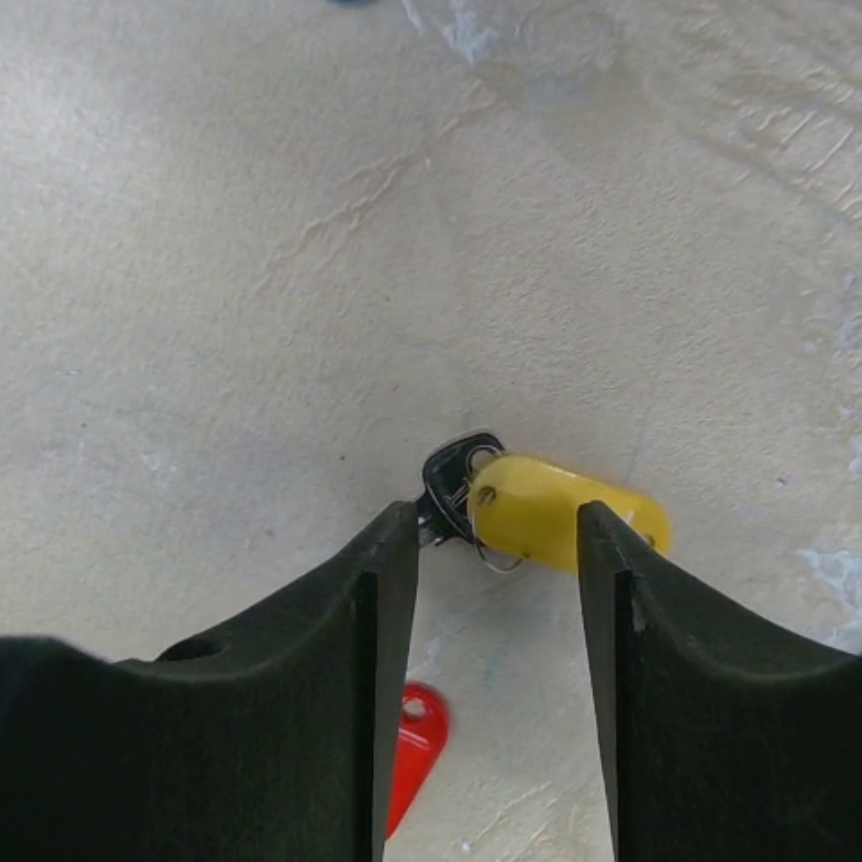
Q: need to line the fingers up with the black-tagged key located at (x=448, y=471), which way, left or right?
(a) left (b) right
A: a
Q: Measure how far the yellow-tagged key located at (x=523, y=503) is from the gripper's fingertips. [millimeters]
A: 7 mm.
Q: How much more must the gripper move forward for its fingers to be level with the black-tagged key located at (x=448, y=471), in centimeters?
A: 1.2 cm.
